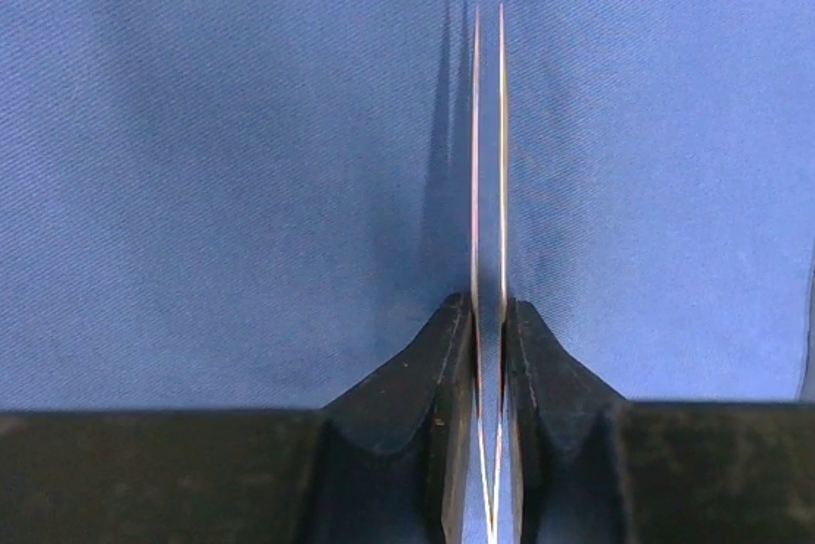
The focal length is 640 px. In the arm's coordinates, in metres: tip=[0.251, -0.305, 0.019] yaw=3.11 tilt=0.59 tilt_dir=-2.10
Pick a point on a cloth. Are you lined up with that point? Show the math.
Cloth: at (170, 59)
Going straight down, the gripper lands at: (485, 315)
Error right in the image ≈ -0.058 m
Error up in the image ≈ 0.060 m
Image right, in the arm's axes = (cos(yaw), sin(yaw)) = (cos(3.11), sin(3.11)) = (-1.000, 0.032)
Image up, in the arm's axes = (-sin(yaw), cos(yaw)) = (-0.032, -1.000)
Move = error right × image right + error up × image up = -0.058 × (-1.000, 0.032) + 0.060 × (-0.032, -1.000) = (0.056, -0.062) m
New position = tip + move = (0.251, -0.305) + (0.056, -0.062) = (0.307, -0.367) m
Distance to move = √(0.056² + (-0.062)²) = 0.084 m
Lined up (within 0.02 m)? 0.084 ≥ 0.02, so no
